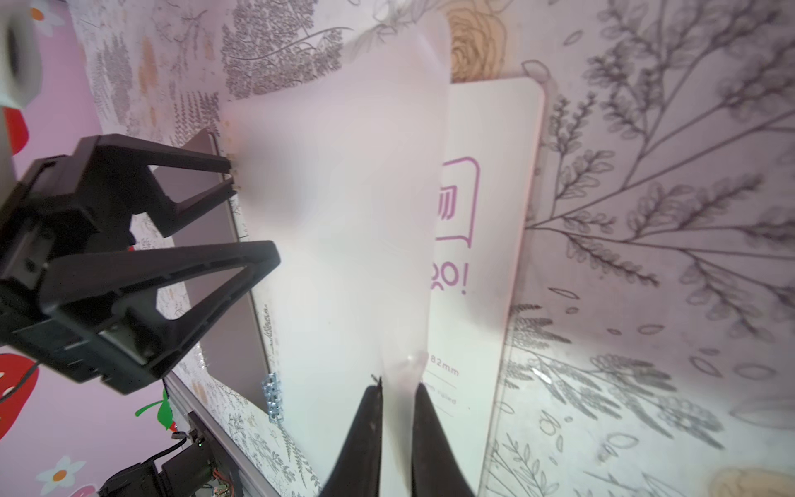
Query: Getting the cream-white spiral notebook to the thin white lined page means moving it which way on screen, right or left?
Result: left
Query: Work out the camera-relative left/right, up/down and forward/back move that takes the thin white lined page near 344,194 to the spot where the purple label near 458,202 is. (Unit: centimetres) Positive means right and down and forward.
Result: (5.4, 1.0, -3.9)
Query: Does moving the cream-white spiral notebook to where the thin white lined page is mean moving it farther from the camera or closer to the camera?
Result: farther
Query: Is the purple label under 3 cm across? Write 1 for yes and 0 for no.
Result: 1
